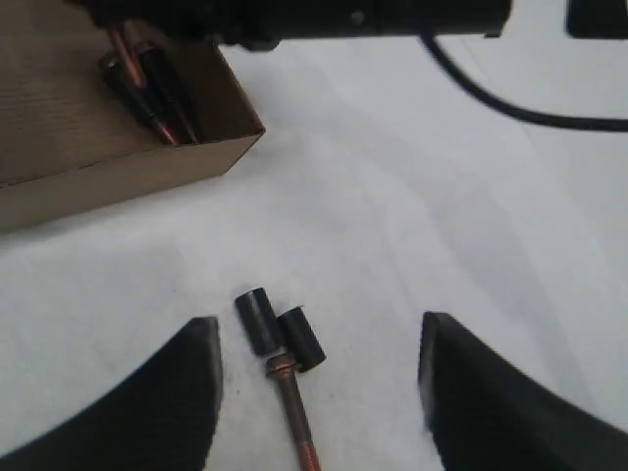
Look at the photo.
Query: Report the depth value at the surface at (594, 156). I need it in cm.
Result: 61.7 centimetres
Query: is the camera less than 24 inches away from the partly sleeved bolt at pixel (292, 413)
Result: yep
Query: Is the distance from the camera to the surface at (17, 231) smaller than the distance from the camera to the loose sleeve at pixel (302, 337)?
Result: yep
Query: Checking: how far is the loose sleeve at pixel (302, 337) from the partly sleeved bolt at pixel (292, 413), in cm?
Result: 4.1 centimetres
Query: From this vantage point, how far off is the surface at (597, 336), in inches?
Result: 20.4 inches
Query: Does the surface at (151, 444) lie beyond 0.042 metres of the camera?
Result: yep
